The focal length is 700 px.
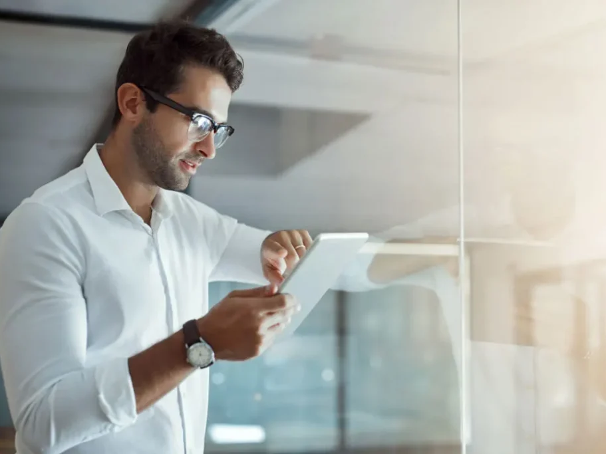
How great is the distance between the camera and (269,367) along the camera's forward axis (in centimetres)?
172

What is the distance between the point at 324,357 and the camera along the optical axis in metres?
1.77

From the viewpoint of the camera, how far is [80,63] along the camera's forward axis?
1554 mm

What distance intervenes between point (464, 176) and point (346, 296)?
0.52 metres

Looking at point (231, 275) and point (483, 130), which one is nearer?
point (231, 275)

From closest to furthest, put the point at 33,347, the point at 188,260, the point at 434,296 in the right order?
the point at 33,347 < the point at 188,260 < the point at 434,296

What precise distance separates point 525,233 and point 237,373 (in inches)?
37.4

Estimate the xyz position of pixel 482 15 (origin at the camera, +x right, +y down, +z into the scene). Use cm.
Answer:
(52, -61, 203)

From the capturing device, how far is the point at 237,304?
45.3 inches

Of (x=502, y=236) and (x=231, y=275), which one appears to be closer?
(x=231, y=275)

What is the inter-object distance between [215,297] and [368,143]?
22.6 inches

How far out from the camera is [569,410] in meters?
2.08

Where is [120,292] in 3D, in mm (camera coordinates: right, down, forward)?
(-347, 124, 1338)

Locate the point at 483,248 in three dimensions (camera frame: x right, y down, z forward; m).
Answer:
(0.52, 0.06, 2.01)

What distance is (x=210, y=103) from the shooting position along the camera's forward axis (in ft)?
4.60

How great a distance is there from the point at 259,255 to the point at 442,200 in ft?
2.05

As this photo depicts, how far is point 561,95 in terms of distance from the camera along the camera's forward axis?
210 centimetres

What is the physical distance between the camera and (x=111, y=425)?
1.11 meters

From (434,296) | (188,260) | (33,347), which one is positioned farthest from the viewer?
(434,296)

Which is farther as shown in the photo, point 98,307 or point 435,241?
point 435,241

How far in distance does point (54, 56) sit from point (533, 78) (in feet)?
4.41

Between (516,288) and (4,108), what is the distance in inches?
56.7

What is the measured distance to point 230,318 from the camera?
1146 mm
